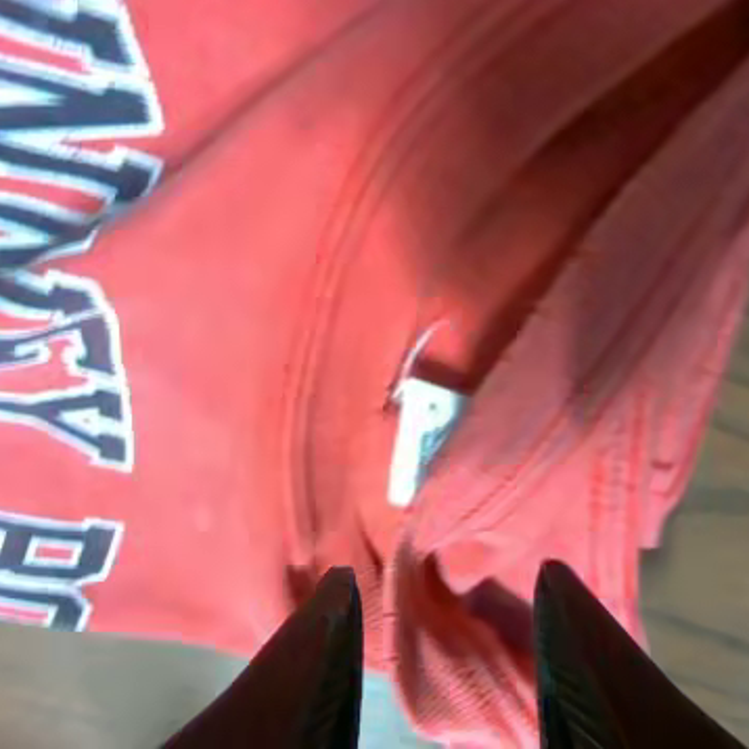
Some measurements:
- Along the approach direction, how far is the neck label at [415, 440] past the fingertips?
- 76 mm
